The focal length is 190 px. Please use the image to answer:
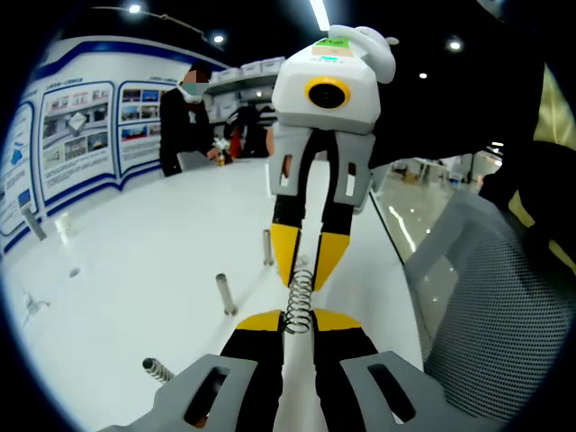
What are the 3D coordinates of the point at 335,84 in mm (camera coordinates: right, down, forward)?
(24, -77, 86)

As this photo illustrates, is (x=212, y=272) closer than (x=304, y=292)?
No

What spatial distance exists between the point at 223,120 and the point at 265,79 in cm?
79.5

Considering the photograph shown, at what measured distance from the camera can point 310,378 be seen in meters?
0.13

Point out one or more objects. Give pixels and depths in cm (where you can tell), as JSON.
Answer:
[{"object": "mesh chair", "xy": [485, 297]}, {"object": "coil", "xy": [299, 293], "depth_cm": 13.0}, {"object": "person", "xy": [185, 118], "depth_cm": 115.0}]

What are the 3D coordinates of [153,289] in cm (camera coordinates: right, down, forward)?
(-20.6, 10.1, 21.4)

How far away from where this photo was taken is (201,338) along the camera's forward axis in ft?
0.53

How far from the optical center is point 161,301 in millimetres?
197

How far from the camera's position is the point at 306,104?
11.0 centimetres

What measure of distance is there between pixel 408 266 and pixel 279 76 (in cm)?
32.1

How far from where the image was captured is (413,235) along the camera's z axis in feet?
6.32

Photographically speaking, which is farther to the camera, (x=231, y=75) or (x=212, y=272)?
(x=231, y=75)

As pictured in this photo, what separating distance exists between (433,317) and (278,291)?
0.744ft

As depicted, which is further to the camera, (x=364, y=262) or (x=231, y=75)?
(x=231, y=75)

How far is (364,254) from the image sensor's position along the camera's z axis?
0.32 metres

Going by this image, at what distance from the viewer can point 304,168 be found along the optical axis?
0.15 meters

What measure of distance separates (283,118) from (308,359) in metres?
0.22

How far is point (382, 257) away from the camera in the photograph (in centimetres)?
30.5
